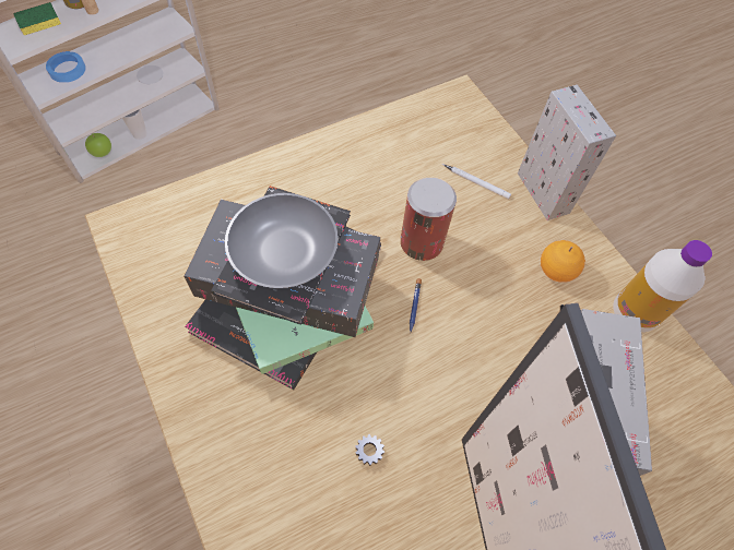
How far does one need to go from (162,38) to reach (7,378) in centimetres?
108.1

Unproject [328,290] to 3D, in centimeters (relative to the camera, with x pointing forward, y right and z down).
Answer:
(71.6, -4.9, 2.0)

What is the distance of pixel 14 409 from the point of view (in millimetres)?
1505

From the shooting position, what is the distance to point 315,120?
204.2 centimetres

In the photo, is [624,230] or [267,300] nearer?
[267,300]

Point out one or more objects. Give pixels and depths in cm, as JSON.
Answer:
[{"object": "pen", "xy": [478, 181], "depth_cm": 92.3}, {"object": "bowl", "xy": [281, 240], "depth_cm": 73.2}, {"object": "gear", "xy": [364, 455], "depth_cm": 70.6}, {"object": "can", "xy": [427, 217], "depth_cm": 75.6}]

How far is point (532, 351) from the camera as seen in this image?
1.305 ft

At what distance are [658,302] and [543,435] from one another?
43.8cm

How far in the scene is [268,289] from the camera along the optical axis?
702 mm

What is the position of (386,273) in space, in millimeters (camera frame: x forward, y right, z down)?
(845, 28, -2)

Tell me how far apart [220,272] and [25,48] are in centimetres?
118.7

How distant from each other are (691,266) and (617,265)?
0.567ft

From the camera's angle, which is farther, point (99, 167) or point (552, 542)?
point (99, 167)

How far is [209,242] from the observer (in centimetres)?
74.3

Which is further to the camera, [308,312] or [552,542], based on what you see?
[308,312]

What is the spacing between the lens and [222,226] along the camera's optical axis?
0.757 metres

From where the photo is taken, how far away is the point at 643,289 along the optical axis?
0.749 metres

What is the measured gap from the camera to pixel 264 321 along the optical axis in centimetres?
75.5
